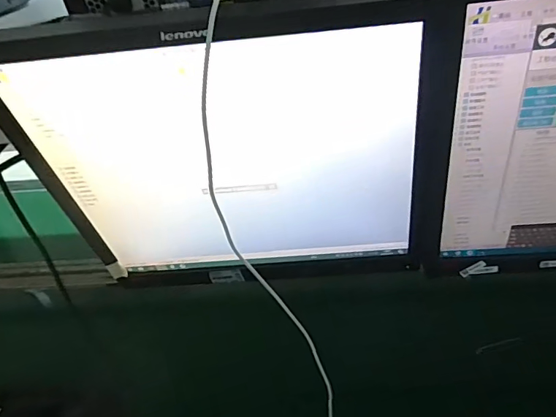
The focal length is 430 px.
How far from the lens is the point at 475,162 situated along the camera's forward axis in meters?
0.386

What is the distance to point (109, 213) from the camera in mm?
478

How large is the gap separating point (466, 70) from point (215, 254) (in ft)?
1.111

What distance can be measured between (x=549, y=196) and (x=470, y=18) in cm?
20.1

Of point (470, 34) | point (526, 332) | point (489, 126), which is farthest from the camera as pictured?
point (526, 332)

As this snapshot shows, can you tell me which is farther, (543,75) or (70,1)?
(70,1)

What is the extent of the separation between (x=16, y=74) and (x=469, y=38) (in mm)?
358

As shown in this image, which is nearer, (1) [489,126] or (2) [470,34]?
(2) [470,34]

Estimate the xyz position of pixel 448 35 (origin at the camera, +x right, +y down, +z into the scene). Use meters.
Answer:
(0.129, -0.130, 0.313)

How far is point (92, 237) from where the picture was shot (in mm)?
502

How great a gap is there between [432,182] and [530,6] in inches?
6.68

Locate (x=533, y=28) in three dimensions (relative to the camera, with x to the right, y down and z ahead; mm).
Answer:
(189, -133, 302)

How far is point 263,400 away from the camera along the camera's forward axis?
1.841 feet

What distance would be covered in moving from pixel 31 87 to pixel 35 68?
1.7 cm

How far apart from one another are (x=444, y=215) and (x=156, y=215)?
0.309 metres

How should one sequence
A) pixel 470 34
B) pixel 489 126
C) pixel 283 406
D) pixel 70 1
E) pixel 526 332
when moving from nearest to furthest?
1. pixel 470 34
2. pixel 489 126
3. pixel 70 1
4. pixel 283 406
5. pixel 526 332

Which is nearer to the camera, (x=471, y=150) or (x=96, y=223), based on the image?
(x=471, y=150)

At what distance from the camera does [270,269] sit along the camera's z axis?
519 millimetres

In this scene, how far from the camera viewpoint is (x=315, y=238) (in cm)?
49.8

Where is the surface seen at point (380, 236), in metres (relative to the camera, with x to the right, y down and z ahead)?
(0.116, 0.032, 0.479)

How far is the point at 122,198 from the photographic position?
18.35 inches

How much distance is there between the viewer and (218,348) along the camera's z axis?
0.592m

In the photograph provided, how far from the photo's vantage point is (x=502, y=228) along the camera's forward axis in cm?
43.4
